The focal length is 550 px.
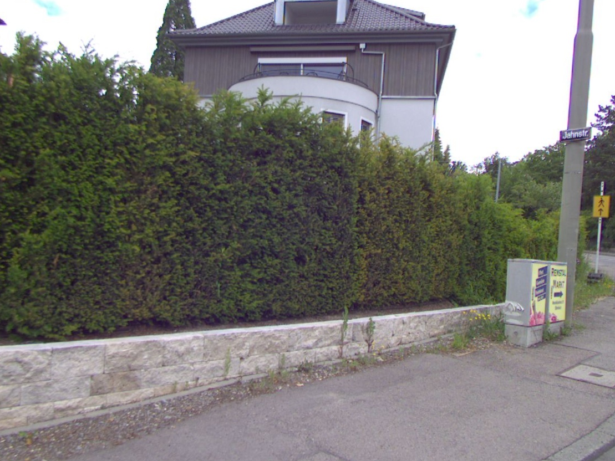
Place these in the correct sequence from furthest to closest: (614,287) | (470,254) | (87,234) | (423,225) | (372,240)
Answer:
(614,287) > (470,254) > (423,225) > (372,240) > (87,234)

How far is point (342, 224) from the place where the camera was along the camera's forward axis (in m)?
6.62

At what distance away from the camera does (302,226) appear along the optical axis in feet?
20.0

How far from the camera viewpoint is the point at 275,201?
5792 millimetres

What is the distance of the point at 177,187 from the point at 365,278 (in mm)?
2821

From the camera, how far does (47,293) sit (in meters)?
4.11

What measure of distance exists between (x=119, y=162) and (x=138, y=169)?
18 cm

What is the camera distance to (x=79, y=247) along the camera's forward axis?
4.30 m

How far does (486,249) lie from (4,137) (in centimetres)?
760

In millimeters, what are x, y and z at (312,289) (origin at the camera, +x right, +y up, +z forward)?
(55, -647, 6230)

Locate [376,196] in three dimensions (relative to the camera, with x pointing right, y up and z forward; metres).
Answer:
(0.87, 0.41, 7.07)

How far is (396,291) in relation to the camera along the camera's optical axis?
7526 millimetres

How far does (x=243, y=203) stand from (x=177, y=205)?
757 millimetres

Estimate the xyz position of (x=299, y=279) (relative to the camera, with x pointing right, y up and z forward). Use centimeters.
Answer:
(-10, -52, 608)

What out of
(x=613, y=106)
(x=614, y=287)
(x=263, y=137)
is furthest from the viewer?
(x=613, y=106)

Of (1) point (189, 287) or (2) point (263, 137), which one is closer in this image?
(1) point (189, 287)

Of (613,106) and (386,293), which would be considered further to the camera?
(613,106)

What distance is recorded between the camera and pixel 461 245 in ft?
29.0

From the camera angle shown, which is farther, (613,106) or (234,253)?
(613,106)

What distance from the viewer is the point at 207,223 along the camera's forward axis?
17.3 feet

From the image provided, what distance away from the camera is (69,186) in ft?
13.9

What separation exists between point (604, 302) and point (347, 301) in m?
7.99

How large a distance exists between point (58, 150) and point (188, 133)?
1204 mm
